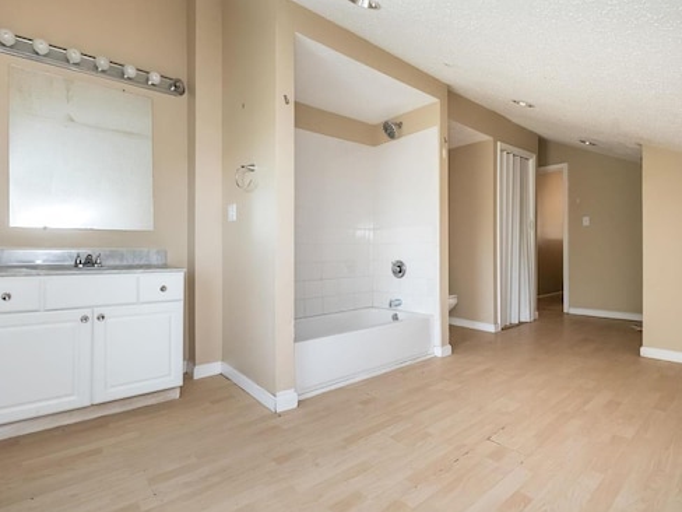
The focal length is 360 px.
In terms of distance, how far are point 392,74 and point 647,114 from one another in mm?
1623

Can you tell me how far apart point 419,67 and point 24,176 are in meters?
2.77

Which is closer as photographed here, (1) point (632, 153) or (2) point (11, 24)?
(2) point (11, 24)

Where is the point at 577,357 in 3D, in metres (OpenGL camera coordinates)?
(2.01, -0.86, -3.13)

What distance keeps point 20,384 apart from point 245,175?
162cm

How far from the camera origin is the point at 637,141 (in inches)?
121

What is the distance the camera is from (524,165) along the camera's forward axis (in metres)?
4.51

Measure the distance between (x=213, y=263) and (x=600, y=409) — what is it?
8.70 feet

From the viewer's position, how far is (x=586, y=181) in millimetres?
5002

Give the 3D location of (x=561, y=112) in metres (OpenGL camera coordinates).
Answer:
(1.73, 1.13, -2.88)

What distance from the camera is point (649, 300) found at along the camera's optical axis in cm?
315

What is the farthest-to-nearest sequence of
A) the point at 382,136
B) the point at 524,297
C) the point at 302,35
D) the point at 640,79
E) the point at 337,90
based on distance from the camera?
1. the point at 524,297
2. the point at 382,136
3. the point at 337,90
4. the point at 302,35
5. the point at 640,79

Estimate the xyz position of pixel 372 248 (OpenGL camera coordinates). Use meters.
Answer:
(0.32, 0.08, -3.75)

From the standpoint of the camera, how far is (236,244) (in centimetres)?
252

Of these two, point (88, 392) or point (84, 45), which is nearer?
point (88, 392)

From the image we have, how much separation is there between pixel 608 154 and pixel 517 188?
1.39m

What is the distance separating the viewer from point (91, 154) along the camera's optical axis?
2313mm

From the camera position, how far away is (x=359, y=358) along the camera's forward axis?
102 inches

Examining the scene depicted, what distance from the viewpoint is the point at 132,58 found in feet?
8.20

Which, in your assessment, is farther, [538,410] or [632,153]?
[632,153]

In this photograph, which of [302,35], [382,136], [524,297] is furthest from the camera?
[524,297]

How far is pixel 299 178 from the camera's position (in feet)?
10.6

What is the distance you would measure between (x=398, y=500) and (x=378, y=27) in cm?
245
